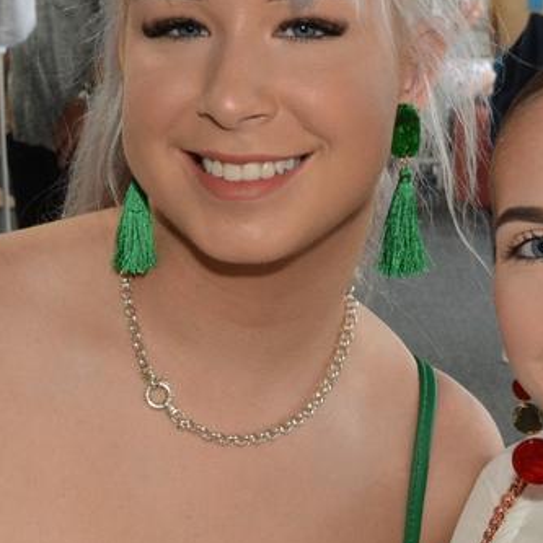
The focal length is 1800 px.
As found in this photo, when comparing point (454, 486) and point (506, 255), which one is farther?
point (454, 486)

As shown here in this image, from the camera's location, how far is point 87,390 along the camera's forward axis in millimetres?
1451

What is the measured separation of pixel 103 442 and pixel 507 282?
0.38 meters

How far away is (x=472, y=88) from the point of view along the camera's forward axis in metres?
1.63

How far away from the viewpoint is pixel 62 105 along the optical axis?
530 cm

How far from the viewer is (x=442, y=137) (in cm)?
156

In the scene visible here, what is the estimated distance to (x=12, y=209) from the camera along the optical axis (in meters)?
7.02

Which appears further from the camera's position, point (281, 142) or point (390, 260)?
point (390, 260)

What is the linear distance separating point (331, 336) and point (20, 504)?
305 mm

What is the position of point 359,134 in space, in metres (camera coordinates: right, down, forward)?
(0.07, -0.10, 1.35)

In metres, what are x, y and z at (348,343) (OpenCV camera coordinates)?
(0.07, 0.06, 1.55)

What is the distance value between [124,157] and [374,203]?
22cm

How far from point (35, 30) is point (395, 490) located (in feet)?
13.2

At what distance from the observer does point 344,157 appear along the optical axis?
1.34m

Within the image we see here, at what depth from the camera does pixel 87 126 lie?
5.22ft

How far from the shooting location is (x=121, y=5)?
1439 millimetres

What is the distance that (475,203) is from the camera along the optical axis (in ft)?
5.85

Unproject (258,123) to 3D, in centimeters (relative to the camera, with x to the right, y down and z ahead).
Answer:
(-1, -11, 131)

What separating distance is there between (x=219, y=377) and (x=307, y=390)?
0.27 ft

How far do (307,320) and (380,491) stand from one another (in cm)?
16
